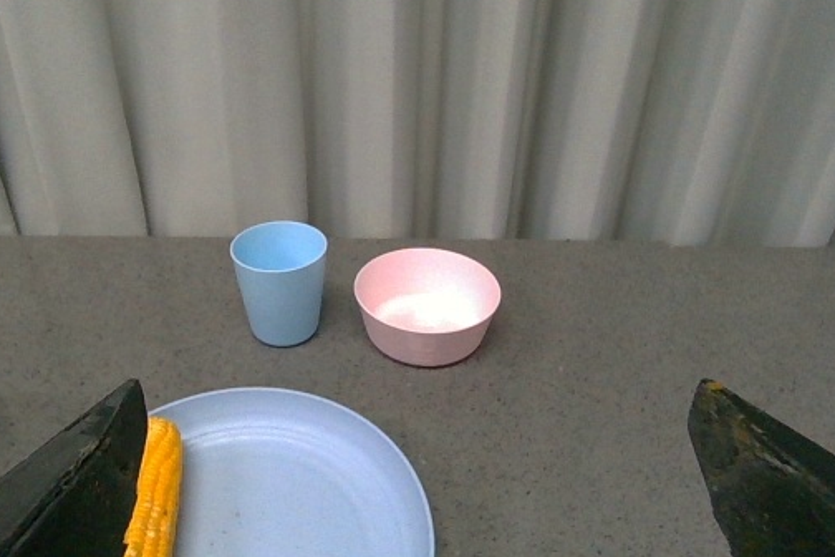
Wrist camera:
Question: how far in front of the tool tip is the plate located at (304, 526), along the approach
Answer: 0.18m

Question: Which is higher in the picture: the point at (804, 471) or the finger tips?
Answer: the finger tips

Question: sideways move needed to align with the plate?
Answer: left: 0.04m

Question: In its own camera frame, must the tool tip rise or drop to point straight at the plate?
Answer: down

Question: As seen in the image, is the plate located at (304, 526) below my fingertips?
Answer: yes

